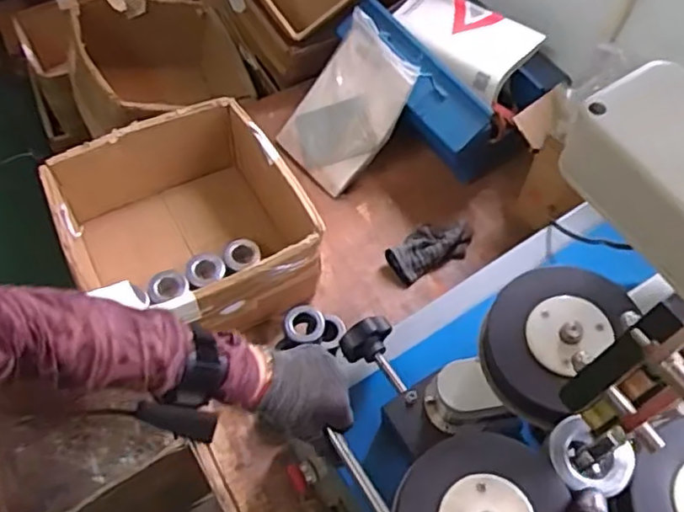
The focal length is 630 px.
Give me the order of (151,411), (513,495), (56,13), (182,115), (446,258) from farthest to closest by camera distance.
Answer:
(56,13) → (446,258) → (182,115) → (151,411) → (513,495)

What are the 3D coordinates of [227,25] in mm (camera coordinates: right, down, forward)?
(-256, -512, 1399)

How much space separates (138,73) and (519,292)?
1.187 meters

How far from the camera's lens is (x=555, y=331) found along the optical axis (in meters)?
0.531

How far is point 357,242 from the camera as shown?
1.076m

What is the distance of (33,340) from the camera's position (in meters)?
0.439

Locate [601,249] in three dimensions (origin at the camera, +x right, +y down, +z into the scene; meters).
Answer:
(0.326, -0.008, 0.789)

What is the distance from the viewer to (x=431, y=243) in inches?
41.48

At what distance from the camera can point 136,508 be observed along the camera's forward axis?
1.037 meters

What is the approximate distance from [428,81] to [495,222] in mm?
286

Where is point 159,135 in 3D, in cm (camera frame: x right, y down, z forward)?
(-28.5, -18.9, 98.4)

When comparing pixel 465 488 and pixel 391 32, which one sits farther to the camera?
pixel 391 32

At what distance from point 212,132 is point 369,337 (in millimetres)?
488

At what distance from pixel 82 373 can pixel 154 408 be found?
83 millimetres

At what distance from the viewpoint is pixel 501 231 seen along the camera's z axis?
44.65 inches

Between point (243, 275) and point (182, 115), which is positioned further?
point (182, 115)

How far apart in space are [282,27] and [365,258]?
446 millimetres

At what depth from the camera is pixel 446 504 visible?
0.470 metres

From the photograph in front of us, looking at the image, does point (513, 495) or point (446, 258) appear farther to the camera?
point (446, 258)

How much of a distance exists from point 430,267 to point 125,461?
63.4cm

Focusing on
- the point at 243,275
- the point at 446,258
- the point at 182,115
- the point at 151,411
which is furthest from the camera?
the point at 446,258

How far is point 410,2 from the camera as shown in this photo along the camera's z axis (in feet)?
3.815

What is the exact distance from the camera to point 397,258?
1.034m
